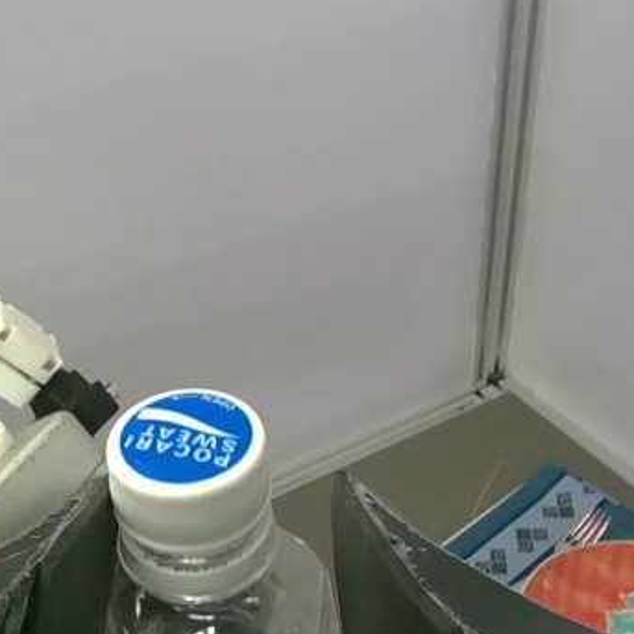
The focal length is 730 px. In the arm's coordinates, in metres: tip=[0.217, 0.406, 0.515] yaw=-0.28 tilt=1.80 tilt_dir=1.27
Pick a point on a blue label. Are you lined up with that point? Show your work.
Blue label: at (187, 437)
Going straight down, the gripper lands at: (223, 494)
Error right in the picture: about -0.004 m
Error up in the picture: about -0.009 m (measured parallel to the ground, though from here the point appears above the landing spot)
Picture right, in the arm's axes = (cos(yaw), sin(yaw)) = (cos(-0.28), sin(-0.28)) = (0.961, -0.276)
Picture up, in the arm's axes = (-sin(yaw), cos(yaw)) = (0.276, 0.961)
Move = error right * picture right + error up * picture up = -0.004 * (0.961, -0.276) + (-0.009) * (0.276, 0.961) = (-0.006, -0.008) m
New position = tip + move = (0.217, 0.406) + (-0.006, -0.008) = (0.211, 0.398) m
Length of the move = sqrt((-0.006)^2 + (-0.008)^2) = 0.010 m
Lined up (within 0.02 m)? 0.010 < 0.02, so yes
